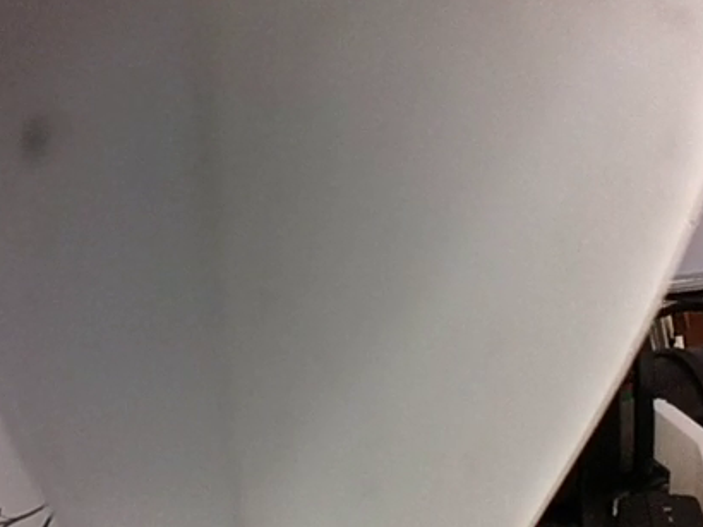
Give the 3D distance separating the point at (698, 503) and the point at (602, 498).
Approx. 45 mm
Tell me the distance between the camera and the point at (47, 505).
Approx. 196 mm
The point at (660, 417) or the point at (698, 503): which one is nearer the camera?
The point at (698, 503)
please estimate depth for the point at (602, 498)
Approx. 159 mm
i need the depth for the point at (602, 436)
Approx. 161 mm
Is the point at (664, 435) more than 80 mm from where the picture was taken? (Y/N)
Y
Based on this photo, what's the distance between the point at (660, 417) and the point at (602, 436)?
Approx. 19 mm
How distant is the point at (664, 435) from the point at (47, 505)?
Approx. 221 mm
